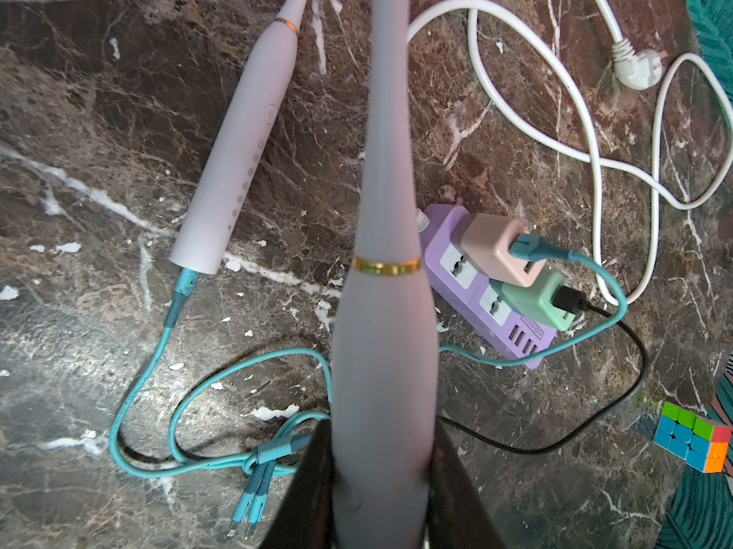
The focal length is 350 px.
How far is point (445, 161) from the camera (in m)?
0.269
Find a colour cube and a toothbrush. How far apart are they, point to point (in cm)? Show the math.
Colour cube: at (693, 436), depth ≈ 43.8 cm
Toothbrush: at (201, 241), depth ≈ 17.8 cm
Difference in the image plane ≈ 54.1 cm
Depth difference = 43.8 − 17.8 = 26.0 cm
Total distance = √(difference in the image plane² + depth difference²) = √(54.1² + 26.0²) = 60.0 cm
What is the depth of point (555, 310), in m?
0.225
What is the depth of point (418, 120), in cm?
25.4
